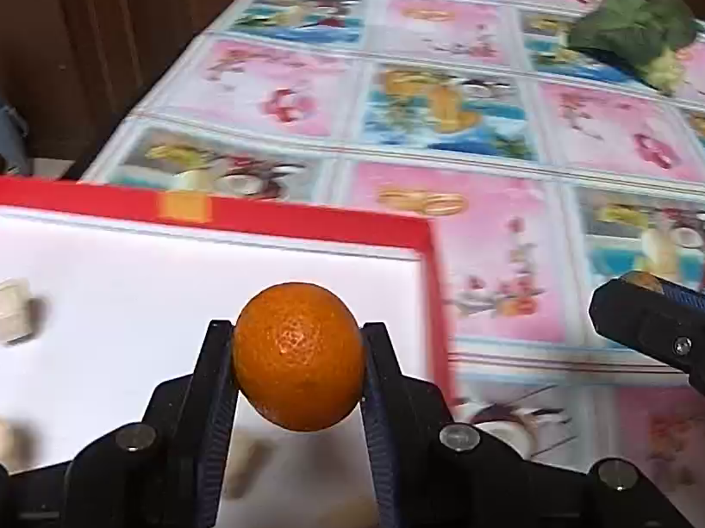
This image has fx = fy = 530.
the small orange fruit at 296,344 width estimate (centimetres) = 3
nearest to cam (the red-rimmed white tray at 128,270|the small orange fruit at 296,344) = small orange fruit
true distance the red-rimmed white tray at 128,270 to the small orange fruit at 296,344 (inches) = 7
